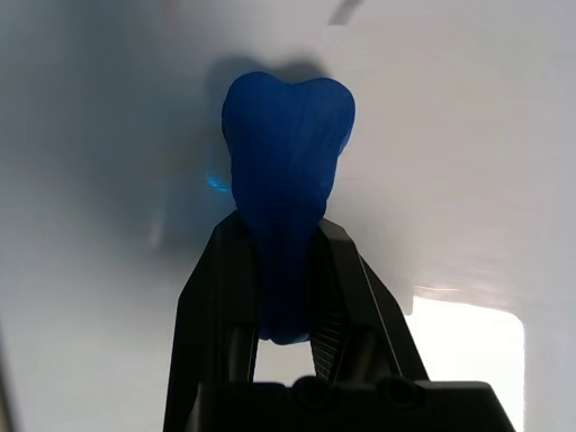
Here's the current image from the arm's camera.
### What's the range from the camera to the eraser at [287, 161], in meters? Answer in JSON.
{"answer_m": 0.120}

### Depth-wise, the spot at [164, 360] or the spot at [285, 334]: which comes first? Answer in JSON.
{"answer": "spot at [285, 334]"}

### Say how far the spot at [285, 334] is from the spot at [230, 257]. Use meters. Answer in JSON.
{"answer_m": 0.035}

### How much distance separates the camera from the spot at [469, 290], in meters? Answer in JSON.
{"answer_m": 0.180}

